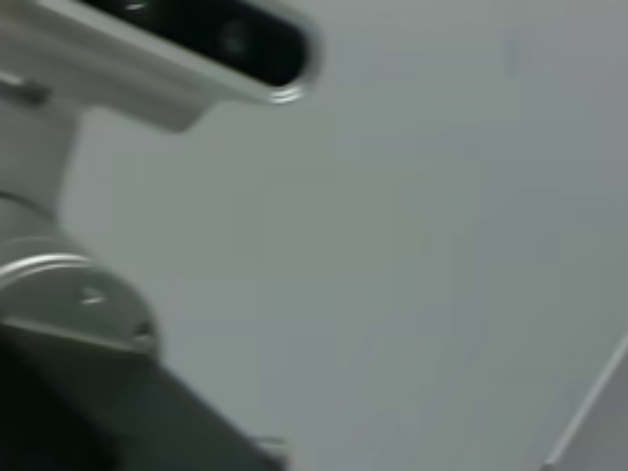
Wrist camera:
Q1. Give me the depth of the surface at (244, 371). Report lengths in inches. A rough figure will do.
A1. The camera is 34 inches from the surface at (244, 371).

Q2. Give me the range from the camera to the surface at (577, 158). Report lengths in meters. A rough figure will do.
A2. 0.92 meters, roughly.

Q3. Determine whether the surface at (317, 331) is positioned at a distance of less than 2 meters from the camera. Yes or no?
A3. Yes.

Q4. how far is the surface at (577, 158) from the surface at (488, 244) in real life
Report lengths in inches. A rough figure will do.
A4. roughly 3 inches

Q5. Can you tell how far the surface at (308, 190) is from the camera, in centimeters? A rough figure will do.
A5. 86 centimeters or so.

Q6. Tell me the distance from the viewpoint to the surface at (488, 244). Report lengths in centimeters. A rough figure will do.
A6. Somewhere near 91 centimeters.

